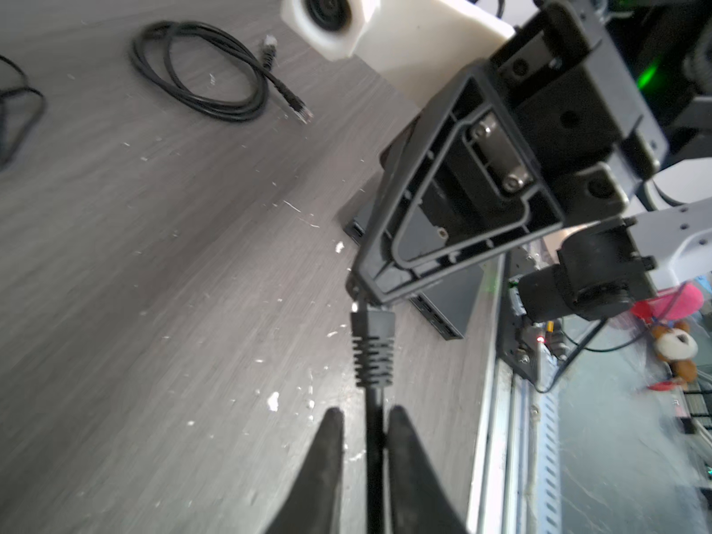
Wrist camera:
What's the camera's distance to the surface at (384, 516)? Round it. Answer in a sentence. The z-distance from the camera to the surface at (384, 516) is 8 cm.
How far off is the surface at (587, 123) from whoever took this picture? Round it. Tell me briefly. The camera depth at the surface at (587, 123) is 10 cm.
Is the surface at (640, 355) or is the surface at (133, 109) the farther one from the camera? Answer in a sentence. Seen from the camera, of the surface at (640, 355) and the surface at (133, 109) the further one is the surface at (640, 355).
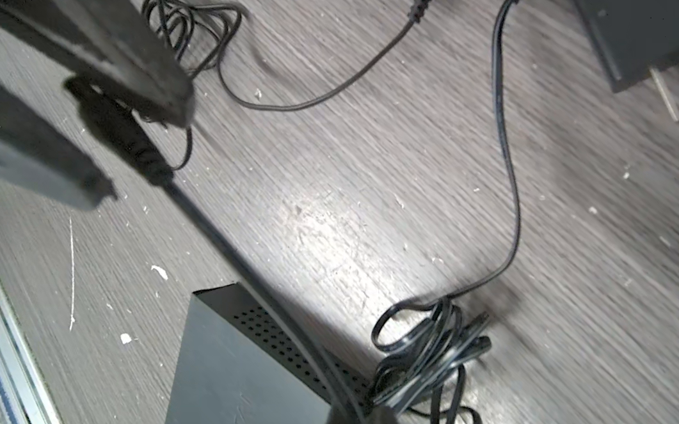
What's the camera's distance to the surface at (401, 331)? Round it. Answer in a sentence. The z-distance from the camera to the surface at (401, 331) is 18 cm.
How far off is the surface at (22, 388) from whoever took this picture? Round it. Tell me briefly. The camera depth at the surface at (22, 388) is 40 cm.
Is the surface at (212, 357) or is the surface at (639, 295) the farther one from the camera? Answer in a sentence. Seen from the camera, of the surface at (212, 357) and the surface at (639, 295) the further one is the surface at (212, 357).
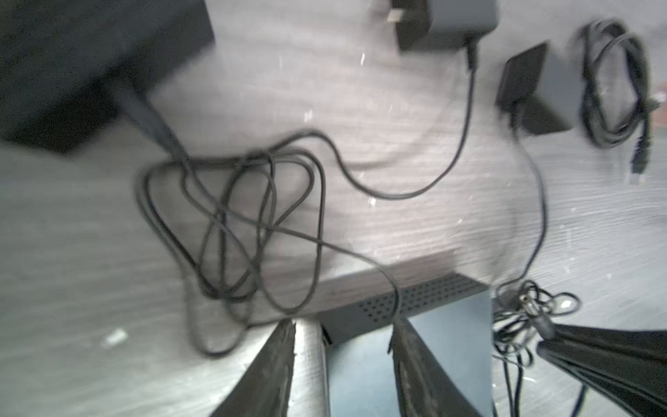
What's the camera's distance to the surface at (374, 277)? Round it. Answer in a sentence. The z-distance from the camera to the surface at (374, 277) is 13 cm.
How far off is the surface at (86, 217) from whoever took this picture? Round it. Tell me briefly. The camera depth at the surface at (86, 217) is 8 cm.
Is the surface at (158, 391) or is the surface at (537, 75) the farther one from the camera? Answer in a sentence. Seen from the camera, of the surface at (158, 391) and the surface at (537, 75) the further one is the surface at (537, 75).
